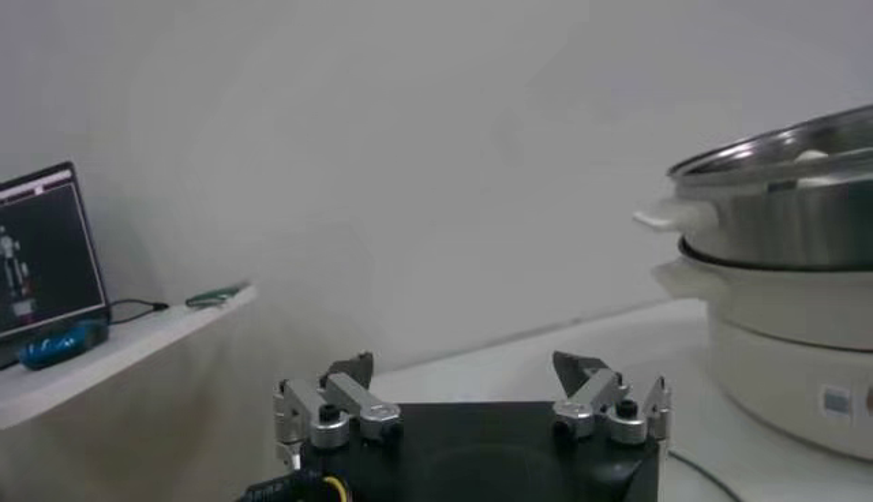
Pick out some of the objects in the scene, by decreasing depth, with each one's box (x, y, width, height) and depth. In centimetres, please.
black laptop: [0, 162, 108, 205]; 67.3 cm
green object: [186, 281, 64, 27]; 54.4 cm
blue computer mouse: [18, 321, 90, 49]; 43.2 cm
white electric steamer pot: [634, 106, 239, 354]; 29.9 cm

